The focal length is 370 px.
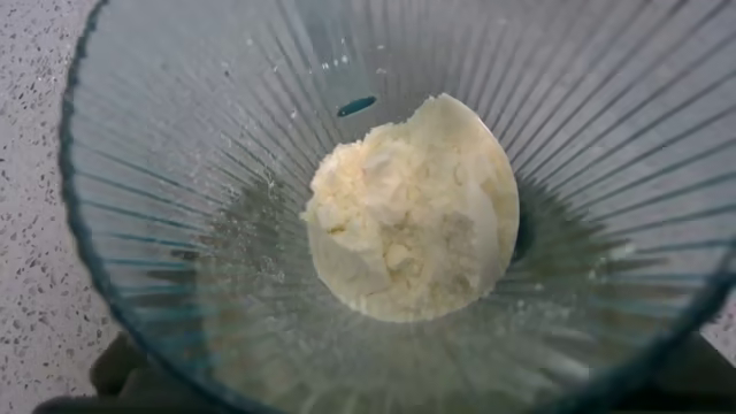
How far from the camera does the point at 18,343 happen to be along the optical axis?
0.154 metres

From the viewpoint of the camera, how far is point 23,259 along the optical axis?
16.4 centimetres

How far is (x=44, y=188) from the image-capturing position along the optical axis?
17.3 centimetres

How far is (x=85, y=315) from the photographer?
154mm

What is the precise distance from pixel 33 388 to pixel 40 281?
4.3cm

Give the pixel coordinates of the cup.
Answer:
(173, 207)

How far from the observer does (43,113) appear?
0.607ft

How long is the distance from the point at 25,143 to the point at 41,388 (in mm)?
115

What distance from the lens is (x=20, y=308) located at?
15.8cm

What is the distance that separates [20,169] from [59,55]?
6.4cm

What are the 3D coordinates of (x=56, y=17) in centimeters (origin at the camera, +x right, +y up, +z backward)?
(-16.6, 10.3, -20.1)

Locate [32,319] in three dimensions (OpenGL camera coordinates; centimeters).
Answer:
(-14.0, -4.8, -15.6)

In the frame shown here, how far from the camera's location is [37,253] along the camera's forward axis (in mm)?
164

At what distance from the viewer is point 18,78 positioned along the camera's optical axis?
19.3 centimetres
